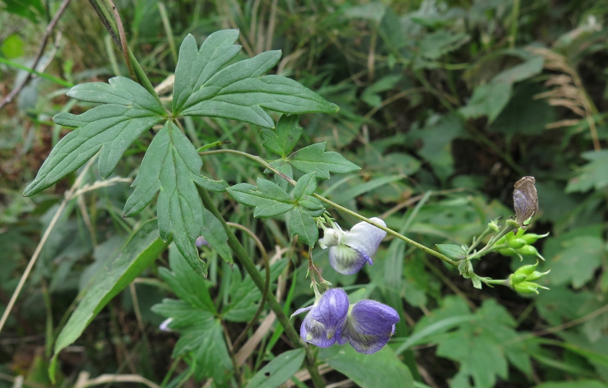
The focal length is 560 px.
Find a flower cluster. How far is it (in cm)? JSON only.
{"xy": [348, 322], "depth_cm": 20.9}
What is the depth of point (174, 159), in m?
0.202
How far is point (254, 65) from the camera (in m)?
0.212
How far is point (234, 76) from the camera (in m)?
0.211
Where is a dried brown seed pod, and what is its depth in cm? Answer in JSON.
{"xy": [525, 199], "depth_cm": 18.8}
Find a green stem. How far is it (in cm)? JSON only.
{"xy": [334, 204], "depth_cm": 20.1}
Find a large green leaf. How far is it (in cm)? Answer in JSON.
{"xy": [236, 84], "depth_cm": 21.0}
